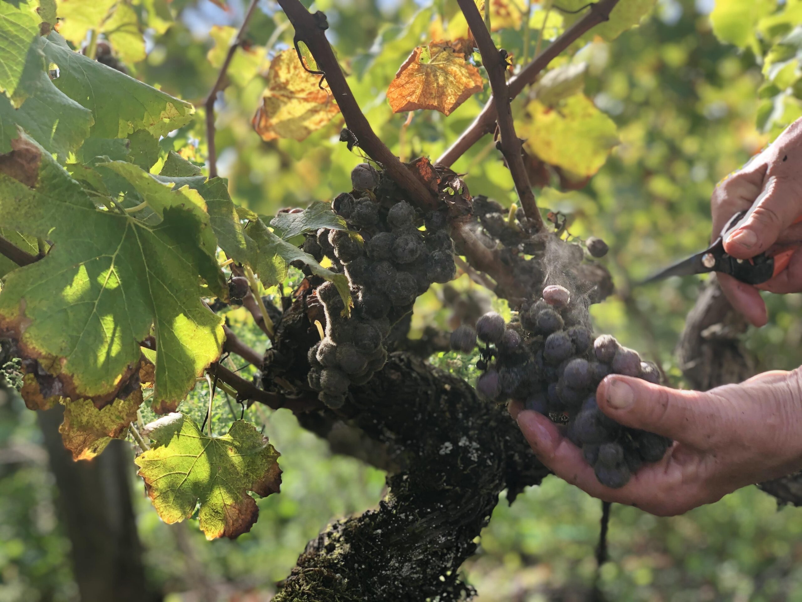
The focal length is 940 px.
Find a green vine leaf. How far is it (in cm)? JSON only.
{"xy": [256, 231], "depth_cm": 53.0}
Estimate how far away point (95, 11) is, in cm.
75.6
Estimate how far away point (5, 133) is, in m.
0.469
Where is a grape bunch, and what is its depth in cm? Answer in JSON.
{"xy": [373, 279], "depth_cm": 53.9}
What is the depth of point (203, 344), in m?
0.510
